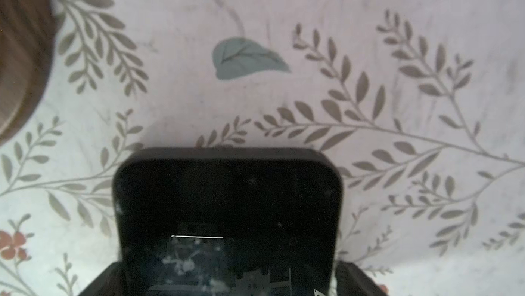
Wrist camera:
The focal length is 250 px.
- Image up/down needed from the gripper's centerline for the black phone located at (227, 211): up
